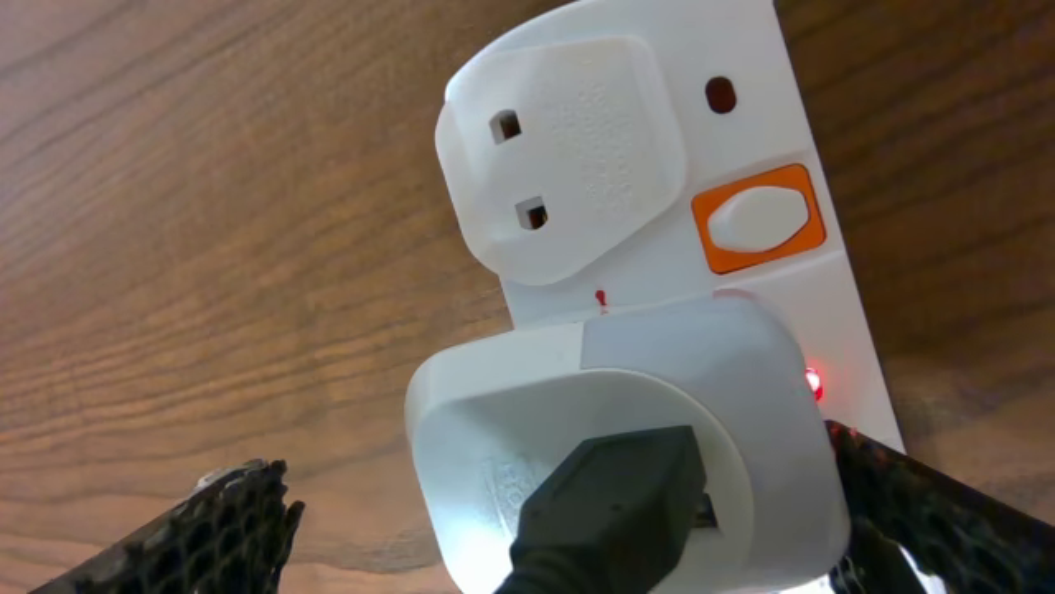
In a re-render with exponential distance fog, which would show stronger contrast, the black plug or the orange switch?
The black plug.

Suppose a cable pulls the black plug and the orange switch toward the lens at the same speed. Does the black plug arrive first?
Yes.

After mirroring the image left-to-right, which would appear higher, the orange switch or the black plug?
The orange switch.

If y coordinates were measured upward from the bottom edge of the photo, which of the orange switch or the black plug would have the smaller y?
The black plug.

